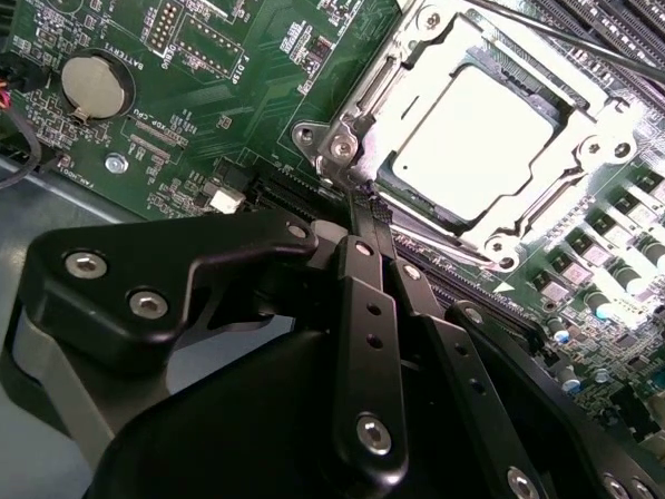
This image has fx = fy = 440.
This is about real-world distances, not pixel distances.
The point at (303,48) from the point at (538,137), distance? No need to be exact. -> 8 centimetres.
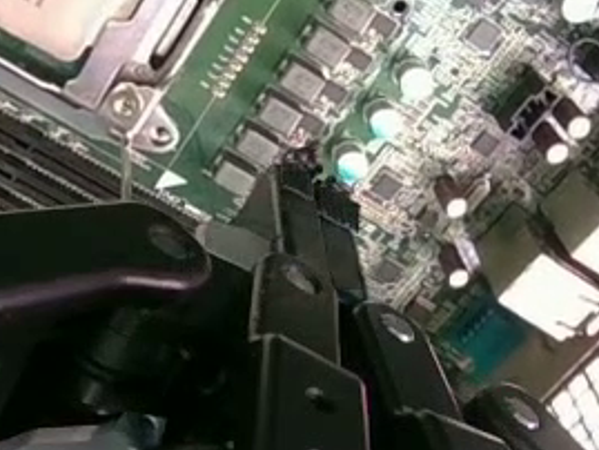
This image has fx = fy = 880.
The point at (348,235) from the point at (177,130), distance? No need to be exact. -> 9 centimetres.
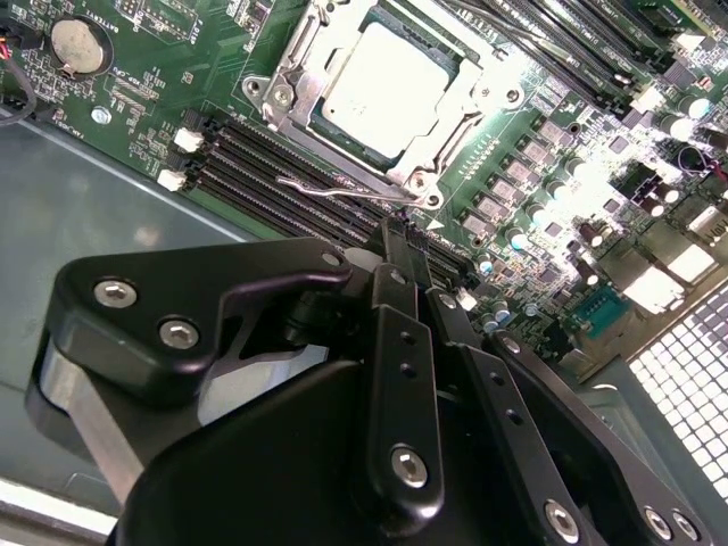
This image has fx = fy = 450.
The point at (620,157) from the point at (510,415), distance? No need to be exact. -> 17 centimetres.
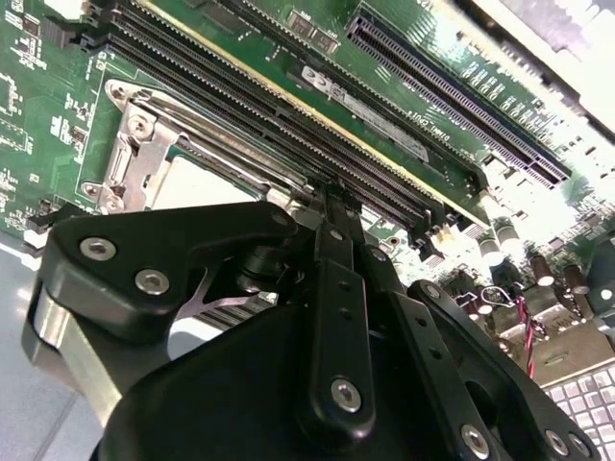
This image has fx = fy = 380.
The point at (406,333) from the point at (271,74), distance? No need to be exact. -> 7 centimetres.
